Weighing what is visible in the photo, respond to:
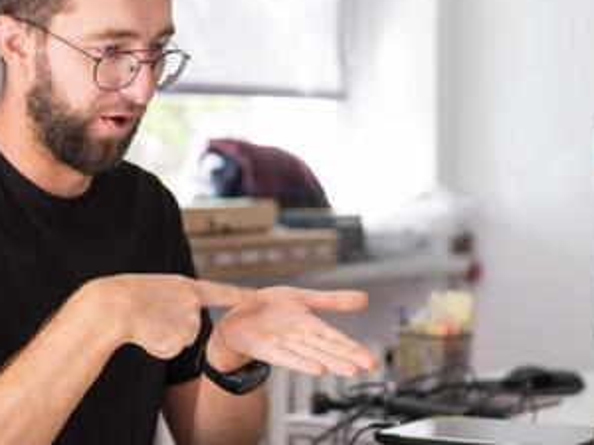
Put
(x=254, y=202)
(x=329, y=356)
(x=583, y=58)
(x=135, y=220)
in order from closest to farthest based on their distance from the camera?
(x=329, y=356)
(x=135, y=220)
(x=254, y=202)
(x=583, y=58)

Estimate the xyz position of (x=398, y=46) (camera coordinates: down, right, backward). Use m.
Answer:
(-0.49, 0.29, -5.03)

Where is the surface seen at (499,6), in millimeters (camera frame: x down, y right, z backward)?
(-605, 569, -5034)

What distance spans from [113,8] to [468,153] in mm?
3051

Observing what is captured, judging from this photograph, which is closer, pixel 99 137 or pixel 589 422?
pixel 99 137

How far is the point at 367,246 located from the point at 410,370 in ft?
5.45

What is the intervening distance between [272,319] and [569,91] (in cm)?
308

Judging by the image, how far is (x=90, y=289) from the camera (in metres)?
1.86

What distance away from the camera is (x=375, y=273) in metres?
4.47

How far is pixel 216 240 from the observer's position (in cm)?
384

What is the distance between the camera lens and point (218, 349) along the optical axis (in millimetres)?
2120

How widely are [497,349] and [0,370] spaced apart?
3.24 metres

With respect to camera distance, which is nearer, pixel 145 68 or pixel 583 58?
pixel 145 68

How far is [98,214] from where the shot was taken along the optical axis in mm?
2278

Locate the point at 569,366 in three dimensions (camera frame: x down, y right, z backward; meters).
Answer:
(0.40, 0.75, -4.93)

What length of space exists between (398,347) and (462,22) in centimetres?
226

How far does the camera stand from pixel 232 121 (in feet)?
15.1

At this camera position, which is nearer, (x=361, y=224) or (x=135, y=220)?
(x=135, y=220)

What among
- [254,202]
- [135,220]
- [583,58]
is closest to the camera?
[135,220]

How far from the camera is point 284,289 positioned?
201cm

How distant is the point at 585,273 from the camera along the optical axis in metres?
4.92

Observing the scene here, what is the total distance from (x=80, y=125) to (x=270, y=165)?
225cm

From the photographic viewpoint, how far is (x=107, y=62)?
7.03ft
